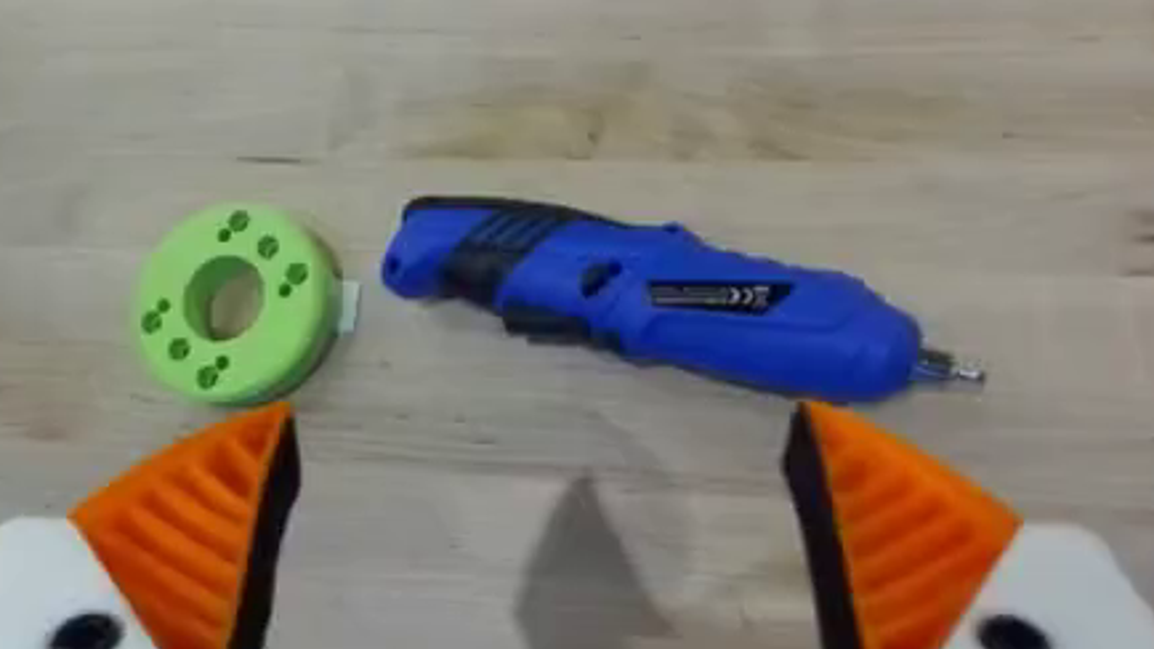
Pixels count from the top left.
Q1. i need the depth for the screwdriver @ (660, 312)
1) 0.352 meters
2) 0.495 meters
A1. 1

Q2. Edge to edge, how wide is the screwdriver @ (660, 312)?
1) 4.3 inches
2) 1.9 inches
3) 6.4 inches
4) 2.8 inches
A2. 2

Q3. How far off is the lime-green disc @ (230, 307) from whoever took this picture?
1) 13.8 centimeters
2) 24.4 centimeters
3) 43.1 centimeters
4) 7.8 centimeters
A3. 3

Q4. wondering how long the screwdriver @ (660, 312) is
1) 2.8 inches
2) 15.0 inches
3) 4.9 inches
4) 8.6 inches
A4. 4

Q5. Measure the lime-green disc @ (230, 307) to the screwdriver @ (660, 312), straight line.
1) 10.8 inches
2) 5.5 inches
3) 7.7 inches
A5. 3

